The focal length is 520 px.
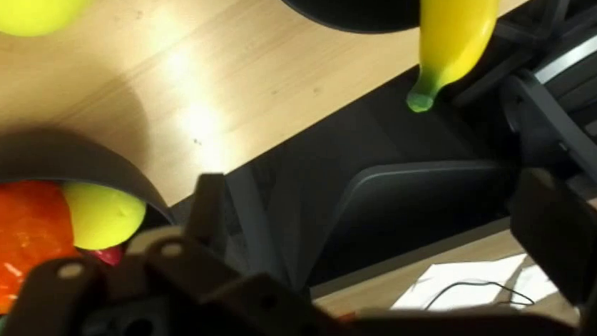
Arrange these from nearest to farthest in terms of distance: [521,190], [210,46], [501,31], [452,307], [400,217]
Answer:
[521,190], [210,46], [452,307], [400,217], [501,31]

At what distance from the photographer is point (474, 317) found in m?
0.09

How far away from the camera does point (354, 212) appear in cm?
128.0

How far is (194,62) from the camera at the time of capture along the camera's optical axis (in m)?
0.33

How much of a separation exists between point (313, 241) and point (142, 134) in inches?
41.81

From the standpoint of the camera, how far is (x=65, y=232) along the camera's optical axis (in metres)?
0.28

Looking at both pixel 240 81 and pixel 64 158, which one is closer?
pixel 64 158

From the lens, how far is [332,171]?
1.33 m

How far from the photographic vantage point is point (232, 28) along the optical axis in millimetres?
316

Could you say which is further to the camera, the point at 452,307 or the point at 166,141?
the point at 452,307

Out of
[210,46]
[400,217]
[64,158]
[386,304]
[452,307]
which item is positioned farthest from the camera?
[400,217]

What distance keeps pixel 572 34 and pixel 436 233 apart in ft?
2.24

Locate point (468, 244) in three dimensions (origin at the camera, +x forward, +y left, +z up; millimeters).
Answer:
(1007, -327, -147)

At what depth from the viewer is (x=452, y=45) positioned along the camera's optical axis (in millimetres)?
237

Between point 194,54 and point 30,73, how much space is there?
0.09 m

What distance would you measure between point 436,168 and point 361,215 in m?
0.21

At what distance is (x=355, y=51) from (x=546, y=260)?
240 millimetres

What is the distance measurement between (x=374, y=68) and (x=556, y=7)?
130.9 cm

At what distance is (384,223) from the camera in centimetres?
135.7

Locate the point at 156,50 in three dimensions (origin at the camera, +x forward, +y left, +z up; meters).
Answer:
(0.311, 0.084, 0.070)

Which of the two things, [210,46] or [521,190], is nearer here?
[521,190]

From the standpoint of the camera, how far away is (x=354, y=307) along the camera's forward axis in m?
1.05

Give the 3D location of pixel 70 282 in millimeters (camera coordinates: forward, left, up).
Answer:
(99, 43, -22)
